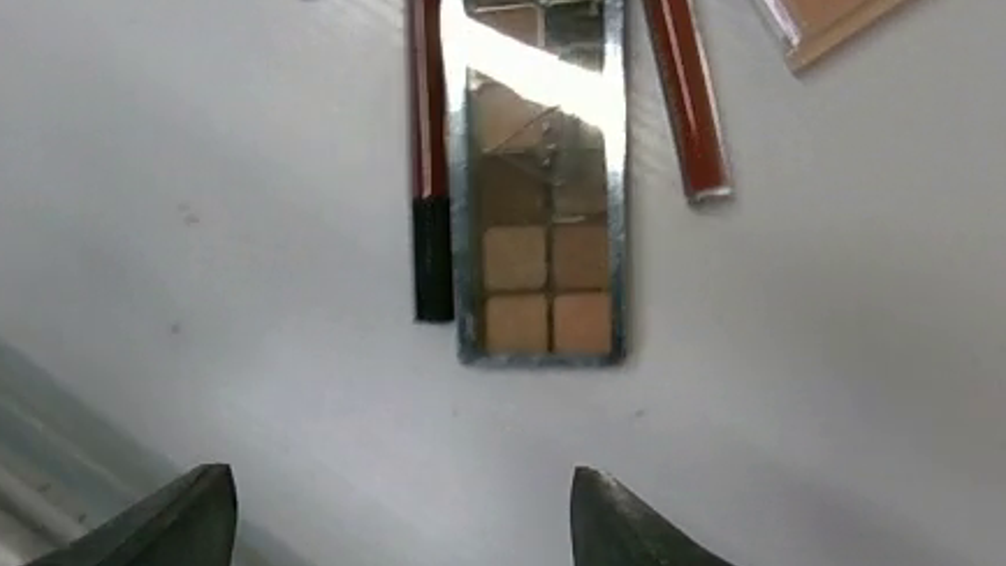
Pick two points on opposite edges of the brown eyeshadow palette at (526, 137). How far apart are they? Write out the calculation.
Physical span ≈ 5.2 cm
Endpoints: (449, 139), (623, 136)
Span in pixels = √((623 − 449)² + (139 − 136)²) = 174 px
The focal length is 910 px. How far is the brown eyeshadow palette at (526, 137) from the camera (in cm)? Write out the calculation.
Depth = focal length × physical span / span in pixels = 910 × 5.2 / 174 = 27.2 cm
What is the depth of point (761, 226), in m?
0.259
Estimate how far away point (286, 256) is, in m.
0.302
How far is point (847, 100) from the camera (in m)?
0.247
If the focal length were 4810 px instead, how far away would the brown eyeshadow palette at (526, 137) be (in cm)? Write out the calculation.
Depth = focal length × physical span / span in pixels = 4810 × 5.2 / 174 = 143.7 cm
